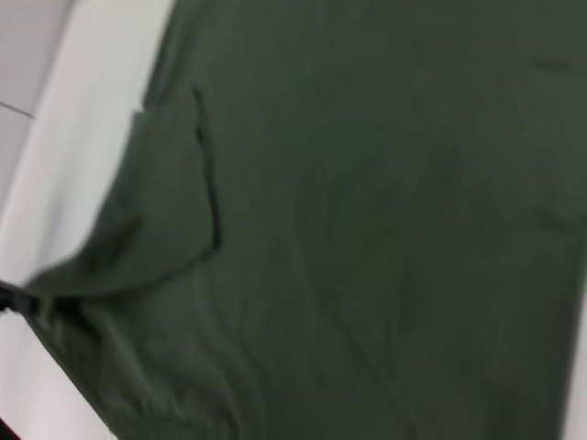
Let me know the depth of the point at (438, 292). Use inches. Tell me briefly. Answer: Measured from the camera, the point at (438, 292) is 12.6 in away.
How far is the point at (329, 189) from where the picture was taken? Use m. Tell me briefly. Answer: The point at (329, 189) has a depth from the camera of 0.397 m.
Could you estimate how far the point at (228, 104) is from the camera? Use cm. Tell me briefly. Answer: The point at (228, 104) lies at roughly 52.2 cm from the camera.
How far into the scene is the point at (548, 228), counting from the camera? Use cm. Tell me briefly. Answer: From the viewpoint of this photo, the point at (548, 228) is 28.3 cm away.
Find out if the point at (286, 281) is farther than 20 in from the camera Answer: nope
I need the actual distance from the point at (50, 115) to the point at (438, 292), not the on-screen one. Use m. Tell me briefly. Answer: distance from the point at (50, 115) to the point at (438, 292) is roughly 0.730 m
